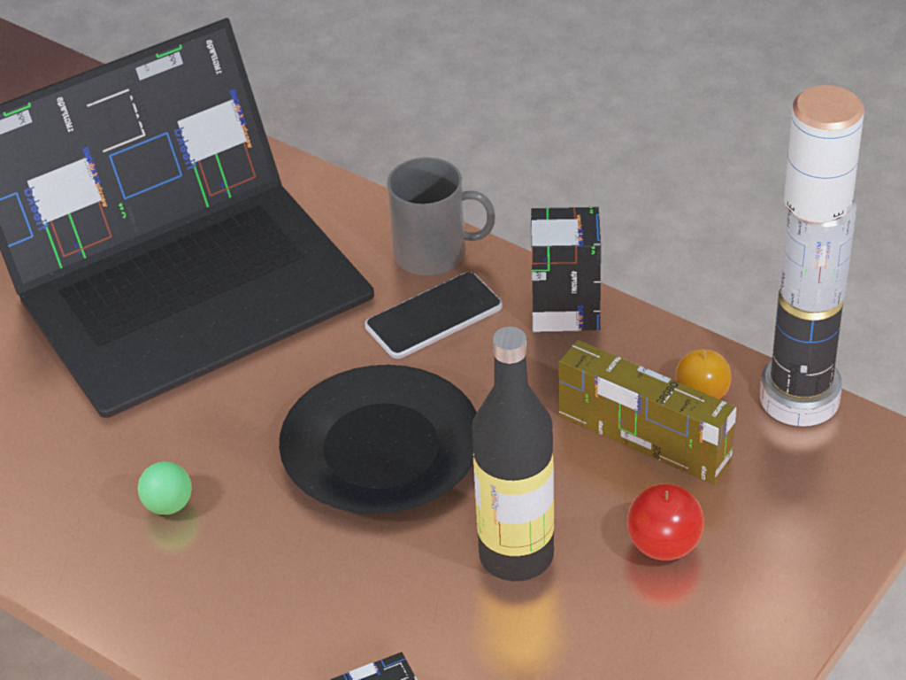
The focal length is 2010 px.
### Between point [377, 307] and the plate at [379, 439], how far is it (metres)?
Just about 0.21 m.

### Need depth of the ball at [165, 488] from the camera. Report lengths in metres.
2.04 m or so.

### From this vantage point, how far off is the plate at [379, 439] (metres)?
2.14 m.

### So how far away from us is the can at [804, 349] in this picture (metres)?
It's roughly 2.05 m from the lens.

